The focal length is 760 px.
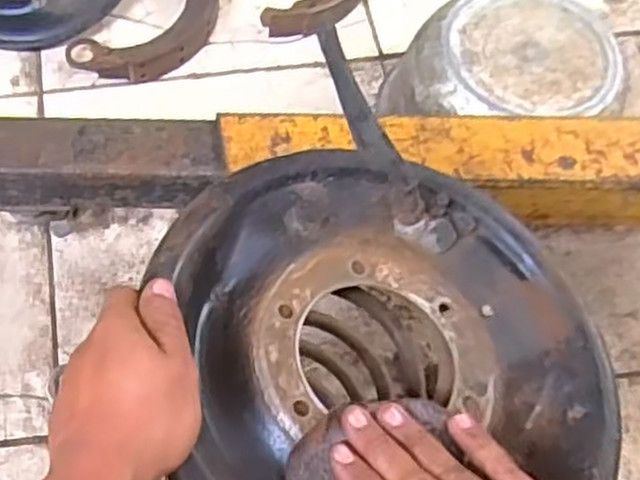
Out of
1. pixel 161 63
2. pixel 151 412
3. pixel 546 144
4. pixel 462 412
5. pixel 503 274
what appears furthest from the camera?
pixel 161 63

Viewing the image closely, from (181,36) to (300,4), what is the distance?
0.504 feet

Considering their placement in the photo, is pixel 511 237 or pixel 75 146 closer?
pixel 511 237

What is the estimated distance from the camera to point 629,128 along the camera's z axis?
732 millimetres

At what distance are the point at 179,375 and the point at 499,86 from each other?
0.523m

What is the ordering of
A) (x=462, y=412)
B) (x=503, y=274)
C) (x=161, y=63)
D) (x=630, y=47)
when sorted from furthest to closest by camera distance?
(x=630, y=47)
(x=161, y=63)
(x=503, y=274)
(x=462, y=412)

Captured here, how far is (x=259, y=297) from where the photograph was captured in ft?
1.472

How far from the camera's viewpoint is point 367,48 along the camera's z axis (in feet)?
3.103

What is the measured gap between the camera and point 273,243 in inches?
18.38

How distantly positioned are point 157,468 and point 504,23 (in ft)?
2.054

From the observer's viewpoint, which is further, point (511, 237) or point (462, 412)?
point (511, 237)

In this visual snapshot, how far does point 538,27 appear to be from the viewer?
825 mm

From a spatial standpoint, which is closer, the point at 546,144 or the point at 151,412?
the point at 151,412

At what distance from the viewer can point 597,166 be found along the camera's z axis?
2.325 feet

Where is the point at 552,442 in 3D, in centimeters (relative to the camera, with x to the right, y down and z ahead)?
(12.5, 11.4, 47.0)

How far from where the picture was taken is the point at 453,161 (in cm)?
69.2

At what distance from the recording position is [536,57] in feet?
2.654

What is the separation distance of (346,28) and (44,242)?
0.455 meters

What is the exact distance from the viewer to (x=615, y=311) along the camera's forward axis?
2.798 ft

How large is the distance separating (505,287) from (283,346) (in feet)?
0.487

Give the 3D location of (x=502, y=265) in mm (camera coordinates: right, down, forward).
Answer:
(106, 16, 507)

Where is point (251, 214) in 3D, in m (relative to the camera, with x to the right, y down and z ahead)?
(-0.043, -0.016, 0.468)

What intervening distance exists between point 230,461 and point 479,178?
37.7cm
